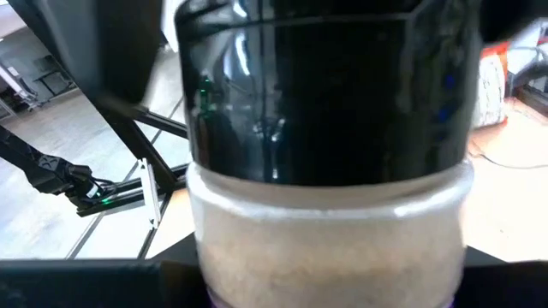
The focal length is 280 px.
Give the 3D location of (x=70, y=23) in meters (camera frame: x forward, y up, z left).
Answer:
(0.039, 0.019, 0.029)

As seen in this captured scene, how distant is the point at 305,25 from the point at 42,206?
383.3 cm

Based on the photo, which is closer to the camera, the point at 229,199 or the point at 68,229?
the point at 229,199

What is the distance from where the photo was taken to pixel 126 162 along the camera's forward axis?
108.82 inches

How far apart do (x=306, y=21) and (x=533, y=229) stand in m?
0.414

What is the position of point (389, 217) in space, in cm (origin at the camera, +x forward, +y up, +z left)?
(5.1, -1.1, -2.1)

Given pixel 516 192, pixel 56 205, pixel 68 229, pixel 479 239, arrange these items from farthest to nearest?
pixel 56 205
pixel 68 229
pixel 516 192
pixel 479 239

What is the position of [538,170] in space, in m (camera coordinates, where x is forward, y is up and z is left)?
(0.370, -0.020, -0.356)

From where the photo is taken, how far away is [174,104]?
371.7 cm

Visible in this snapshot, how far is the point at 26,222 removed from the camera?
8.961 feet

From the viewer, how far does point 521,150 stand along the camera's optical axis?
1.323ft

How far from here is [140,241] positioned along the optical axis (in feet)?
1.859

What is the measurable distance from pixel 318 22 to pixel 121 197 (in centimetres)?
77.4

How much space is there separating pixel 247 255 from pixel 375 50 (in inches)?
1.71

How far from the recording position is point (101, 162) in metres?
2.964

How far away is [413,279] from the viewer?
5.1cm

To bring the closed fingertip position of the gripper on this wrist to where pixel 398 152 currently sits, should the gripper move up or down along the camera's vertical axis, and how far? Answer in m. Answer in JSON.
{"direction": "up", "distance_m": 0.019}

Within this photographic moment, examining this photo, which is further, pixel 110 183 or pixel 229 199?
pixel 110 183

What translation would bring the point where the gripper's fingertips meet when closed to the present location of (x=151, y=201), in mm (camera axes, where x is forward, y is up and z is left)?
(474, -79, 274)

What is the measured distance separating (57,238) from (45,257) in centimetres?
18.8

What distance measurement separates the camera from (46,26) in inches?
17.45

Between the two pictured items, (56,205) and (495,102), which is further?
(56,205)

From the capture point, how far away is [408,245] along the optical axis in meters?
0.051

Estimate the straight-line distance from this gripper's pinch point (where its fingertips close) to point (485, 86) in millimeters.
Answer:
449

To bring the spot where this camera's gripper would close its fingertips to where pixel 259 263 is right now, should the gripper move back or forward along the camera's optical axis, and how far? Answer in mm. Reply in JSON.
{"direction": "back", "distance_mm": 57}

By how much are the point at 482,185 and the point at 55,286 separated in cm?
47.2

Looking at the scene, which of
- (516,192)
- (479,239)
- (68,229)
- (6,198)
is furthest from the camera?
(6,198)
